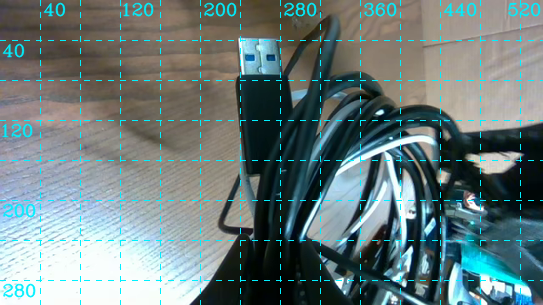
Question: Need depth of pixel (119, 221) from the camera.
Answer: The camera is 8.3 in from pixel (119, 221).

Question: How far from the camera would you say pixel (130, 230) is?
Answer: 8.6 in or so.

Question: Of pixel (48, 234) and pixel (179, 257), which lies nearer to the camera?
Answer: I'd say pixel (48, 234).

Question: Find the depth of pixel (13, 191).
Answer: Around 6.5 in.

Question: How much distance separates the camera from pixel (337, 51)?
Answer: It's about 16.5 in away.

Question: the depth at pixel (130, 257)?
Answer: The depth is 8.6 in.

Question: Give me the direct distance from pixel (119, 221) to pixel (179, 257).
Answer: Around 2.6 in, point to point.

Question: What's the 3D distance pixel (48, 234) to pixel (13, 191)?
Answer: Straight line: 1.4 in.

